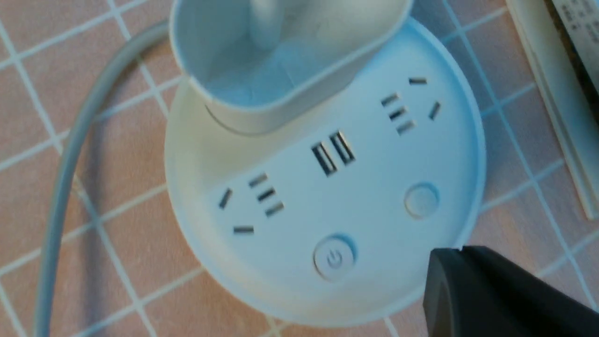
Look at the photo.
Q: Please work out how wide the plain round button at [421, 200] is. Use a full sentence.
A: The width across the plain round button at [421, 200] works out to 1.4 centimeters.
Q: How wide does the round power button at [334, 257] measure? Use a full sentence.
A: The width across the round power button at [334, 257] works out to 1.6 centimeters.
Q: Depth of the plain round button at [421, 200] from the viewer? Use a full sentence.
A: From where the picture was taken, the plain round button at [421, 200] is about 17.1 centimeters away.
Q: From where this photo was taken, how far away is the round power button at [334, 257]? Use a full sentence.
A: Looking through the camera, the round power button at [334, 257] is about 16.3 centimeters away.
